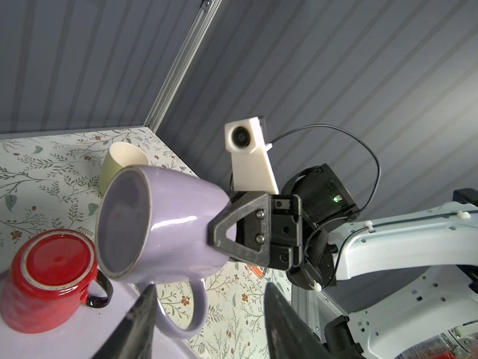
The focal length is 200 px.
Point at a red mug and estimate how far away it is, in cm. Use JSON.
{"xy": [53, 272], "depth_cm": 22.3}
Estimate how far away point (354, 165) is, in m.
0.572
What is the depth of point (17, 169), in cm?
36.5
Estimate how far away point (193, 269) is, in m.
0.145
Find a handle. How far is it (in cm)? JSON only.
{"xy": [95, 302], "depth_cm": 28.7}
